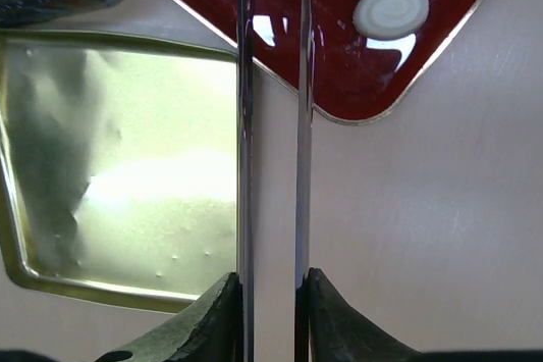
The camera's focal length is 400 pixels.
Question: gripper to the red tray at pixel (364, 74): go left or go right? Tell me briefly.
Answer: For alignment with the red tray at pixel (364, 74), the direction of travel is right.

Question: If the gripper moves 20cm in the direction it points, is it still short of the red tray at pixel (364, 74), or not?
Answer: no

